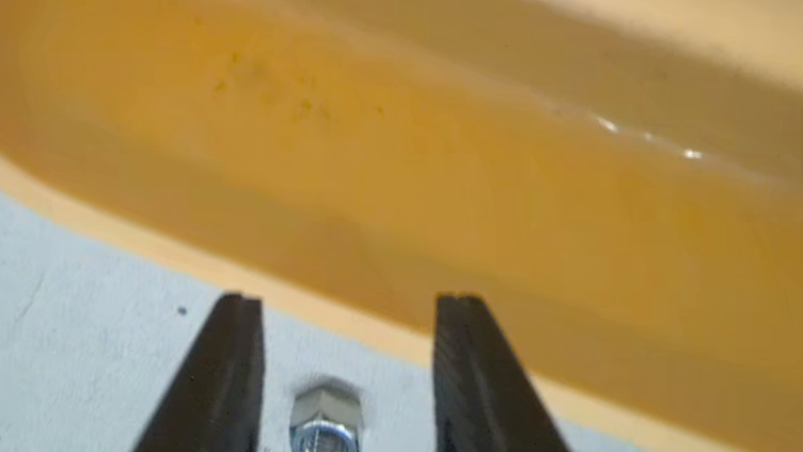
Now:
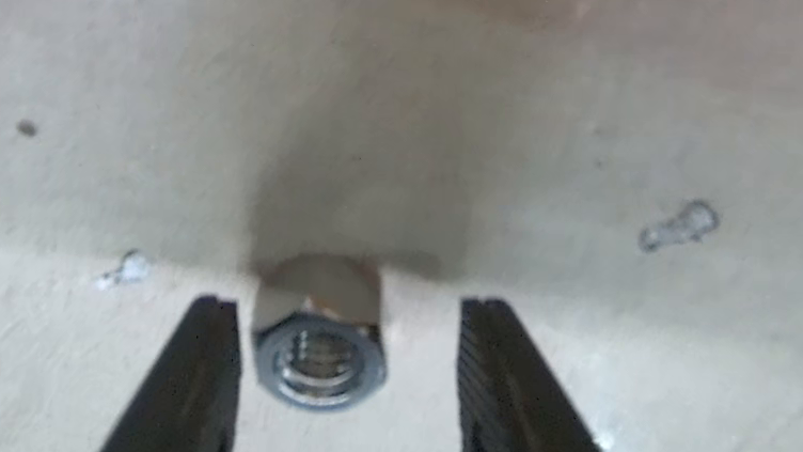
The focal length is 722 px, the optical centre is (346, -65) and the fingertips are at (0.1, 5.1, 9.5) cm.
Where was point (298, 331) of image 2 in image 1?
[314, 429]
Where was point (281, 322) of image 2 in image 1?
[304, 422]
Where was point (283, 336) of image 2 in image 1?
[305, 430]
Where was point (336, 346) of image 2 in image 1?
[335, 440]
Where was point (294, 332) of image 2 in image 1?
[311, 430]
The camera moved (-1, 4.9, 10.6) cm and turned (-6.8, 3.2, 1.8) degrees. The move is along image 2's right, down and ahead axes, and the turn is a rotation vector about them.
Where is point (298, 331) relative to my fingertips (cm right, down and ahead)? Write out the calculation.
Match in image 1: (314, 429)
Lens distortion: small, but non-square pixels can throw off triangulation
Estimated depth ≈ 9.8 cm
Right of the camera ≈ -0.7 cm
Down from the camera ≈ 5.0 cm
From the fingertips = (right, down, depth) - fingertips = (-0.7, 5.0, 9.8) - (0.1, 5.1, 9.5) = (-0.8, -0.1, 0.3) cm
If I closed now, would that point be between the fingertips? yes
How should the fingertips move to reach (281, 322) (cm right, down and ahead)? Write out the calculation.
Match in image 1: (304, 422)
Lens distortion: small, but non-square pixels can throw off triangulation
Estimated depth ≈ 9.9 cm
Right of the camera ≈ -0.9 cm
Down from the camera ≈ 4.9 cm
From the fingertips = (right, down, depth) - fingertips = (-0.9, 4.9, 9.9) - (0.1, 5.1, 9.5) = (-1.0, -0.2, 0.4) cm
If I closed now, would that point be between the fingertips? yes
